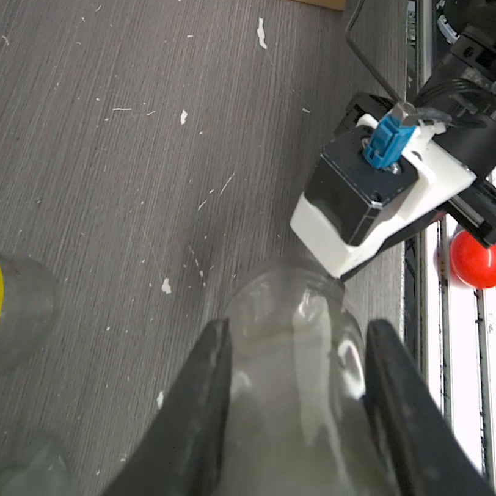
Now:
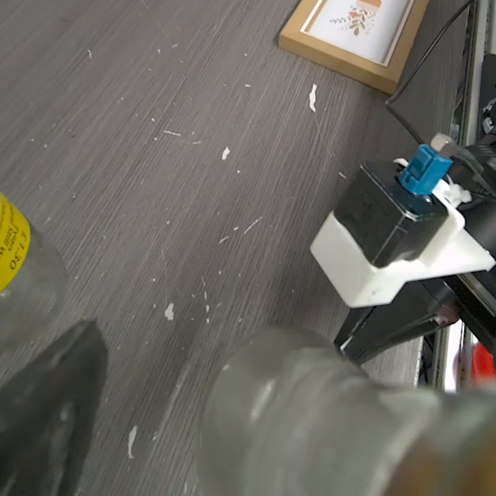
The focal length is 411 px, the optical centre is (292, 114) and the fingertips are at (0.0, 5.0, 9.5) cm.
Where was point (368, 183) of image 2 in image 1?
[331, 174]
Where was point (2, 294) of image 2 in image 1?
out of view
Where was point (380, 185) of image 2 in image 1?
[343, 175]
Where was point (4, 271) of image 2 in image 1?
out of view
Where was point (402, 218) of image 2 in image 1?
[369, 209]
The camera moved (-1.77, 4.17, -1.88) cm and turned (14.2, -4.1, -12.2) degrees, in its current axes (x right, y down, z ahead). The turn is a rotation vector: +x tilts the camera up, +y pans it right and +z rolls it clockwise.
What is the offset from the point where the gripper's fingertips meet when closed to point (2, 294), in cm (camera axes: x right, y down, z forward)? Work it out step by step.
In image 1: out of view, so can't triangulate
Depth by eye ≈ 23.1 cm
Right of the camera ≈ -16.4 cm
Down from the camera ≈ 9.5 cm
Offset = (right, down, depth) - fingertips = (-16.4, 9.5, 23.1) - (0.0, 5.0, 9.5) = (-16.4, 4.5, 13.6) cm
Would closing now pinch that exact spot? no
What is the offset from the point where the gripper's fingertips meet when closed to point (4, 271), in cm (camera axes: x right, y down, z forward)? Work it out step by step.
In image 1: out of view, so can't triangulate
Depth by eye ≈ 22.9 cm
Right of the camera ≈ -16.1 cm
Down from the camera ≈ 8.2 cm
Offset = (right, down, depth) - fingertips = (-16.1, 8.2, 22.9) - (0.0, 5.0, 9.5) = (-16.1, 3.2, 13.4) cm
Would closing now pinch that exact spot? no
